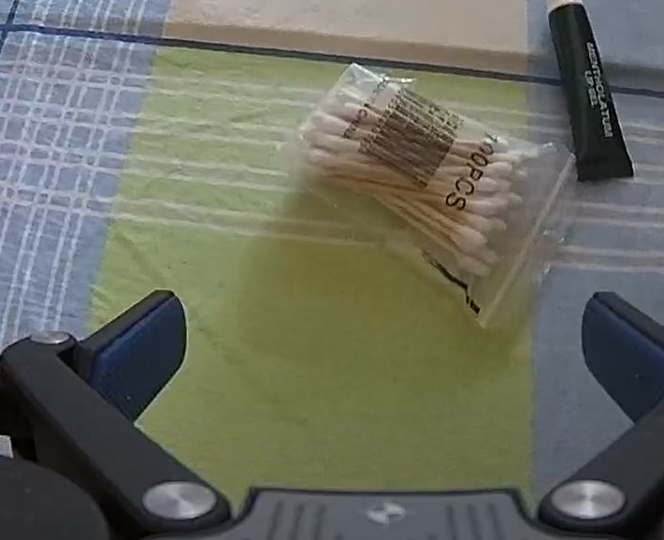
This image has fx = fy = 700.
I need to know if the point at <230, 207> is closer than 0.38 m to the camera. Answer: Yes.
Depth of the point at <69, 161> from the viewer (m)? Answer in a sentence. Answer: Measured from the camera, the point at <69, 161> is 0.245 m away.
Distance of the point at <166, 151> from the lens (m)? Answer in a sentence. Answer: The point at <166, 151> appears at a camera distance of 0.246 m.
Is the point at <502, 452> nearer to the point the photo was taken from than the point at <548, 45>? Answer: Yes.
